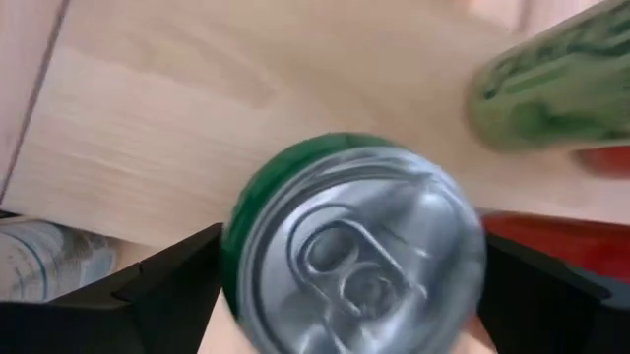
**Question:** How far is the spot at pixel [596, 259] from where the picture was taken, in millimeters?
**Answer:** 94 mm

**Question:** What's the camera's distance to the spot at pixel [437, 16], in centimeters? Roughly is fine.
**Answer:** 20 cm

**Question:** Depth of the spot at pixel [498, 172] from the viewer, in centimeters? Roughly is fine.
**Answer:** 21 cm

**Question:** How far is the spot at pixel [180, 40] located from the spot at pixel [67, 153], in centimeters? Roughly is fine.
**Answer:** 9 cm

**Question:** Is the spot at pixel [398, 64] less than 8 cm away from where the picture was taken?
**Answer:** no

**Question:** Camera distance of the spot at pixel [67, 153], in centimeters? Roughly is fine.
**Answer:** 17 cm

